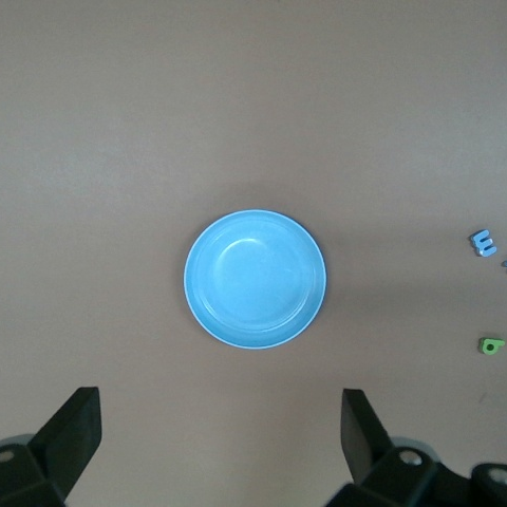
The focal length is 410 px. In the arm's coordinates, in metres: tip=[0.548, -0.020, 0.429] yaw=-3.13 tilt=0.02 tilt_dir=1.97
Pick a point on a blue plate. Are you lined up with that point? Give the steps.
Blue plate: pixel (256, 278)
Going straight down, the gripper lands at: (237, 269)
Error right in the picture ≈ 0.027 m
Error up in the picture ≈ -0.014 m
Picture right, in the arm's axes = (cos(yaw), sin(yaw)) = (cos(-3.13), sin(-3.13)) = (-1.000, -0.012)
Picture up, in the arm's axes = (-sin(yaw), cos(yaw)) = (0.012, -1.000)
Move = error right × picture right + error up × picture up = 0.027 × (-1.000, -0.012) + (-0.014) × (0.012, -1.000) = (-0.027, 0.014) m
Goal = tip + move = (0.548, -0.020) + (-0.027, 0.014) = (0.521, -0.006) m
Length of the move = √((-0.027)² + 0.014²) = 0.030 m
Lined up (within 0.02 m)? 0.030 ≥ 0.02, so no
